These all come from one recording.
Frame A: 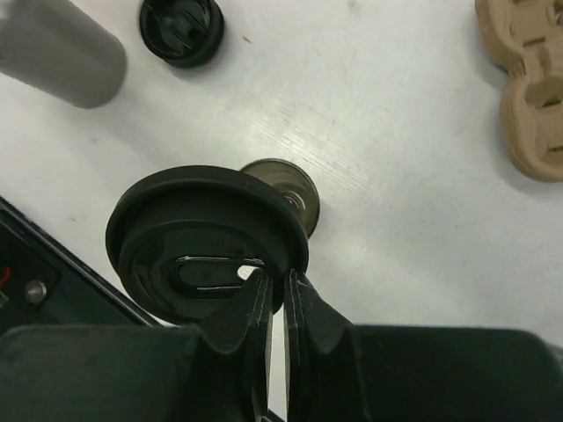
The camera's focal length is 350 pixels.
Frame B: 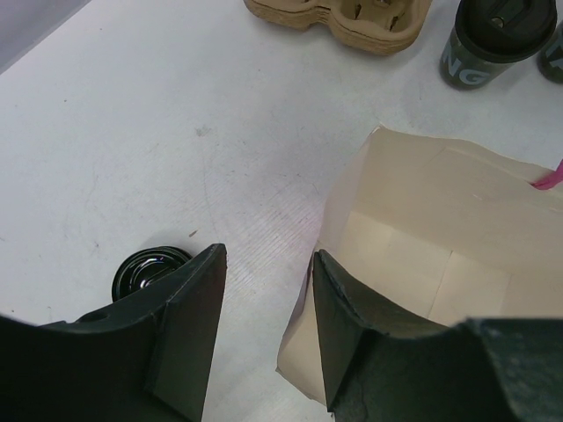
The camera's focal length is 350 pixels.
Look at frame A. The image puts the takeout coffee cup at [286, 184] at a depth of 0.294 meters.
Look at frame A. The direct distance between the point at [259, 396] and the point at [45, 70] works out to 0.403 meters.
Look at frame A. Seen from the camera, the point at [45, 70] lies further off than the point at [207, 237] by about 0.219 meters.
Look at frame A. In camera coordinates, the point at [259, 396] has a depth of 0.079 meters.
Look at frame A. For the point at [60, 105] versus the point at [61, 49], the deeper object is the point at [60, 105].
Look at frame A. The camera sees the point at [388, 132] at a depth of 0.381 meters.
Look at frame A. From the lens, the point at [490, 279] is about 0.360 meters away.
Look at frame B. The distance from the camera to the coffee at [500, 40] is 0.313 meters.
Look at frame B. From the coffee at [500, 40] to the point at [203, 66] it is 0.333 meters.
